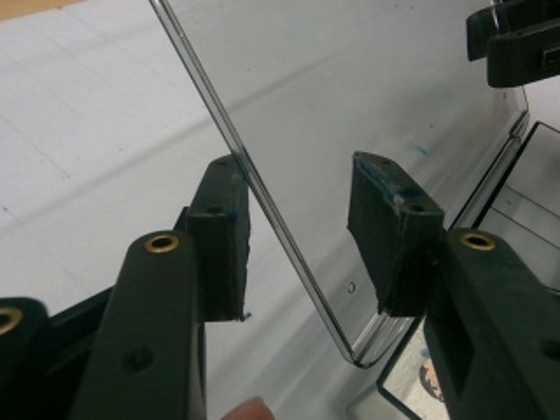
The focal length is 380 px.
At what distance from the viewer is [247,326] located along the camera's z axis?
0.512 feet

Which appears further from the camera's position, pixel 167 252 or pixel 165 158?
pixel 165 158

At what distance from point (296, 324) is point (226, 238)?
9.6 centimetres

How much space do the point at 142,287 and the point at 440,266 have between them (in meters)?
0.055

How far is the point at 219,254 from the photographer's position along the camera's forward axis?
7.7 centimetres

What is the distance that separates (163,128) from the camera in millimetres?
221

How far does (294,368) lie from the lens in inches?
5.86

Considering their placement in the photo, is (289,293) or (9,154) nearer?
(289,293)

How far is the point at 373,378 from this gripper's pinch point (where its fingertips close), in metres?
0.090

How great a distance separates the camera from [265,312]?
0.161 metres

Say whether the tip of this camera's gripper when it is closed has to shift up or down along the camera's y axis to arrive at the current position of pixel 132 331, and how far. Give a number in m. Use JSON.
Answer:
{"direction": "down", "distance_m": 0.021}

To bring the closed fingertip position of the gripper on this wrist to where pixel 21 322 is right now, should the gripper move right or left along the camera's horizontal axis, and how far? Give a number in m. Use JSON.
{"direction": "left", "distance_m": 0.042}

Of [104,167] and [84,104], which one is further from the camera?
[84,104]

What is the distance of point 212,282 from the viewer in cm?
7.9

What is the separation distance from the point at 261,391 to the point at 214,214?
9.4 cm

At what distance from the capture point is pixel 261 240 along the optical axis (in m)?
0.184

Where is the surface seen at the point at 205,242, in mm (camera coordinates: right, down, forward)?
(-15, 6, 76)

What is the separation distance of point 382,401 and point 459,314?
3.93 inches

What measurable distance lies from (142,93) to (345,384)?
0.202m

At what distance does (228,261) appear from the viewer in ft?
0.254

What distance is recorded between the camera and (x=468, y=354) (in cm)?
6.7

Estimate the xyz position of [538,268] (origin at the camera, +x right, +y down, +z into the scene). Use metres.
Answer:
(0.137, 0.031, 0.200)

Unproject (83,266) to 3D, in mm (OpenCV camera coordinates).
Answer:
(-84, 24, 161)

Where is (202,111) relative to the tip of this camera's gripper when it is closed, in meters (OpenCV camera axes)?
(-0.053, -0.057, 0.128)

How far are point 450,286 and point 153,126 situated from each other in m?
0.195

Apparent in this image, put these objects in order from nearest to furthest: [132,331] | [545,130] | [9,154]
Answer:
[132,331] → [9,154] → [545,130]

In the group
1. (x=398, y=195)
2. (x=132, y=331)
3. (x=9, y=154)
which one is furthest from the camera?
(x=9, y=154)
